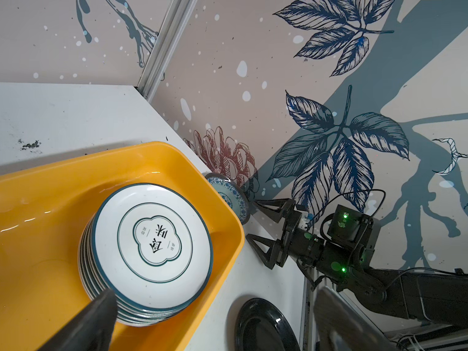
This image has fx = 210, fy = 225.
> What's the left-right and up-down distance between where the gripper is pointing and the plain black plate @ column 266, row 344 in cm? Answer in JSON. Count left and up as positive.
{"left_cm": -8.8, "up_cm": -30.6}
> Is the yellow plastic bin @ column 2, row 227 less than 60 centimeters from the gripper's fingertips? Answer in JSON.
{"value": true}
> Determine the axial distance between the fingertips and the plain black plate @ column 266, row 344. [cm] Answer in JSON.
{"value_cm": 13.5}
